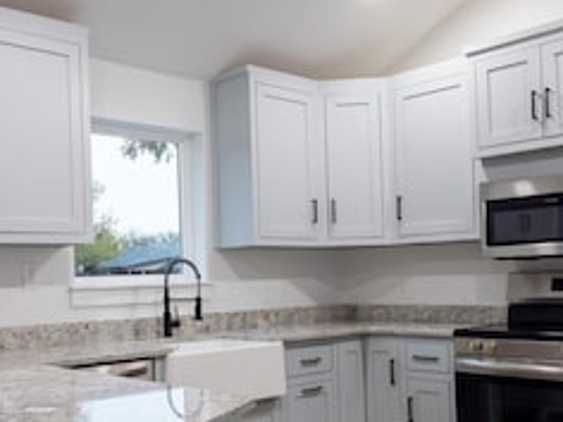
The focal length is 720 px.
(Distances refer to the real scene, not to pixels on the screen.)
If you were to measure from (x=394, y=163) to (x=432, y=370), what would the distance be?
1232mm

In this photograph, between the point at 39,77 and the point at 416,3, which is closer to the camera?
the point at 39,77

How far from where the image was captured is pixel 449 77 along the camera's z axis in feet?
13.4

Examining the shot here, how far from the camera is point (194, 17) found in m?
3.66

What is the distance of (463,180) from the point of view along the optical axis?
4.01 metres

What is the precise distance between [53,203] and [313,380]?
1.61m

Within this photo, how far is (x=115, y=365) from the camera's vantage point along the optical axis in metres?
2.77

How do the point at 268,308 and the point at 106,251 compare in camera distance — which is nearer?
the point at 106,251

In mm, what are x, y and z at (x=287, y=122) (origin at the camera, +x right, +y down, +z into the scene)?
(11, -485, 4138)

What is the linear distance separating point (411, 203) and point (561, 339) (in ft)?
3.97

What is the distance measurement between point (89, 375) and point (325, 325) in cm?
248

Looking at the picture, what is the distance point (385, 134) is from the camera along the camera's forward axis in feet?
14.1

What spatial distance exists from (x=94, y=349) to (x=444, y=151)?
2197mm

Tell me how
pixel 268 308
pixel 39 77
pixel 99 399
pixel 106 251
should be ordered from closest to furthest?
pixel 99 399 → pixel 39 77 → pixel 106 251 → pixel 268 308

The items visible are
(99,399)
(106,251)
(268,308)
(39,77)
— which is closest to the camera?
(99,399)

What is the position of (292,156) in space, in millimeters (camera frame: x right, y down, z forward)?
(39, -298, 4139)

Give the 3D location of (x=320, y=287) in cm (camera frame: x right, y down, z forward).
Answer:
(23, 51, 470)

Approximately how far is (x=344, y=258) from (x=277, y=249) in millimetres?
616

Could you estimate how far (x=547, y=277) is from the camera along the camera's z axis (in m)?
3.94

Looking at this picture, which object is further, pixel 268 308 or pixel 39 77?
pixel 268 308

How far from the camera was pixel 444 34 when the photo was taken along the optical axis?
4.59 meters

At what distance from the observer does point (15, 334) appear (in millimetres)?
3106

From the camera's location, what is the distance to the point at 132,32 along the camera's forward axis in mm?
3548
